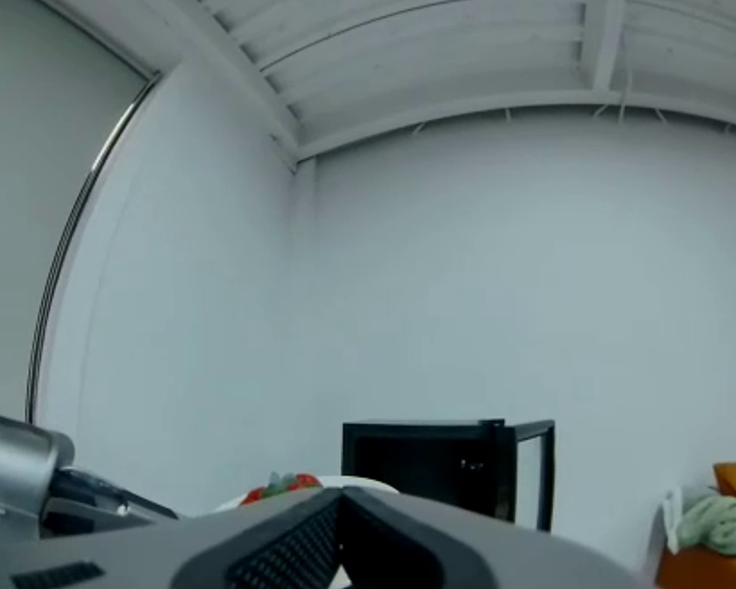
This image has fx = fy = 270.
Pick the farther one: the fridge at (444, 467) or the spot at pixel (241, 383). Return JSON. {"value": "spot at pixel (241, 383)"}
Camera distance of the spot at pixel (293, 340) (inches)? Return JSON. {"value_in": 56.2}
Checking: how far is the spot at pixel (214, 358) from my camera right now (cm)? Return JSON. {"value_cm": 98.1}
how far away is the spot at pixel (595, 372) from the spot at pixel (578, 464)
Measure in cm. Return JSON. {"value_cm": 39.1}
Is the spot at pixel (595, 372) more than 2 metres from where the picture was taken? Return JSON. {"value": false}
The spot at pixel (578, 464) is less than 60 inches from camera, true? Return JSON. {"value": true}
